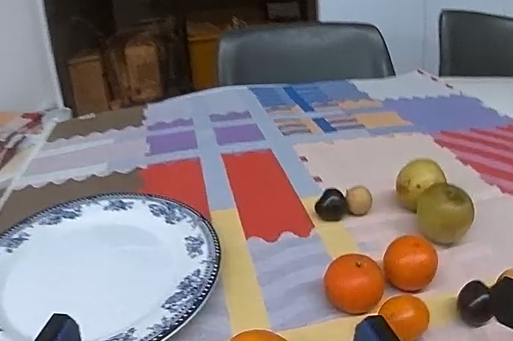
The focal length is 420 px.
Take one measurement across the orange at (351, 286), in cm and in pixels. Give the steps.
True span ≈ 3.9 cm
Edges: (340, 309), (367, 256)
Span in pixels = √((367 - 340)² + (309 - 256)²) = 59 px
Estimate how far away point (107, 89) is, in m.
1.363
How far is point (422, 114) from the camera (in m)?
0.565
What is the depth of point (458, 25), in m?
0.861
